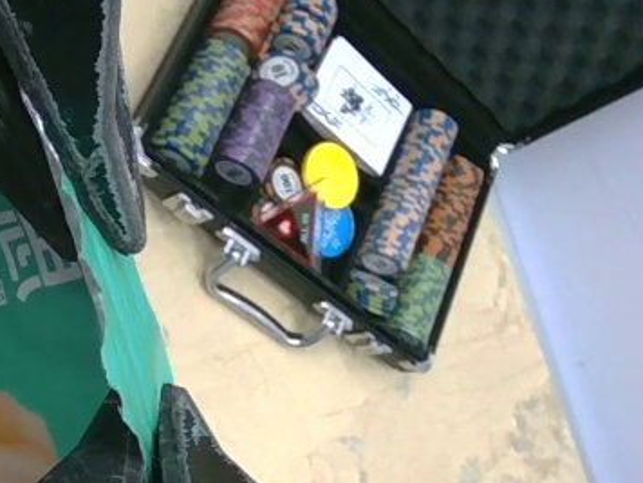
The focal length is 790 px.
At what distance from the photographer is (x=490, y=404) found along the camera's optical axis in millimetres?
733

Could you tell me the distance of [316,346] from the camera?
0.606 metres

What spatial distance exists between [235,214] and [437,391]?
10.61 inches

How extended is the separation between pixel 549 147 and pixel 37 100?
26.96 inches

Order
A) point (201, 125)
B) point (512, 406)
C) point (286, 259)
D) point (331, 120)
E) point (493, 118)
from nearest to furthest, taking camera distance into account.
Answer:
point (201, 125) < point (286, 259) < point (331, 120) < point (493, 118) < point (512, 406)

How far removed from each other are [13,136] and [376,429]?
1.857ft

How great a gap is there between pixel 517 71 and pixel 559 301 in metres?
0.239

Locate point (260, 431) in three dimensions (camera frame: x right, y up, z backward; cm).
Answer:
(-4.4, -13.7, -56.1)

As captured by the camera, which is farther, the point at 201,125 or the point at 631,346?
the point at 631,346

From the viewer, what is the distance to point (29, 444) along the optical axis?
0.159 metres

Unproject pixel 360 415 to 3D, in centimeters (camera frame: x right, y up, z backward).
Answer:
(2.8, -13.7, -62.8)

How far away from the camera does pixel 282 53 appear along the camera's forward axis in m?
0.577

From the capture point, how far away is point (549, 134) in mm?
739

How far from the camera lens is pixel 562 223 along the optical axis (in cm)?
76.3

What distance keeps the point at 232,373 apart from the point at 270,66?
21.9 centimetres

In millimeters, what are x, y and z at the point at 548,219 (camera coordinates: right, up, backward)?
(199, 18, -769)

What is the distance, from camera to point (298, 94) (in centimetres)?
57.3

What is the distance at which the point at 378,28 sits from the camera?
637 mm

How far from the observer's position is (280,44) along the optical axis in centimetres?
57.9

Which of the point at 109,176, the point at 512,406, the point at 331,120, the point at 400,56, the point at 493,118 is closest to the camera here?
the point at 109,176

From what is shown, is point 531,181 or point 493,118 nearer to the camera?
point 493,118

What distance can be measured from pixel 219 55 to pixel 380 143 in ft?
0.541

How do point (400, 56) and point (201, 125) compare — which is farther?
point (400, 56)
